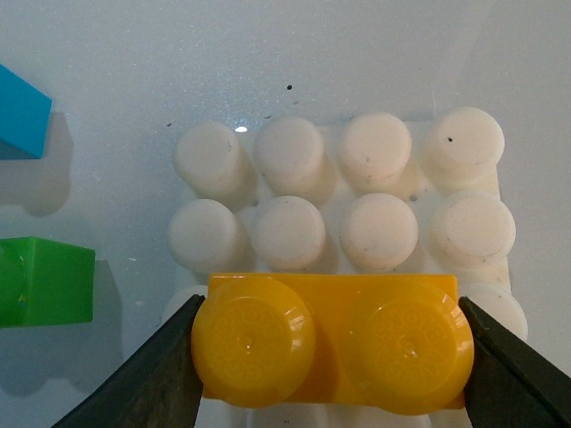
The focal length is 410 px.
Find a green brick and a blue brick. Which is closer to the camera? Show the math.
Green brick: at (27, 282), depth ≈ 13.6 cm
Blue brick: at (1, 108), depth ≈ 16.8 cm
Comparison: 13.6 < 16.8
Closer to the camera: green brick
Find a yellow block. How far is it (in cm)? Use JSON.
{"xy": [332, 340], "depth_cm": 9.0}
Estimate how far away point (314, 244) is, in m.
0.14
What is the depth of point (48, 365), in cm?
16.9
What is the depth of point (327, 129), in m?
0.16
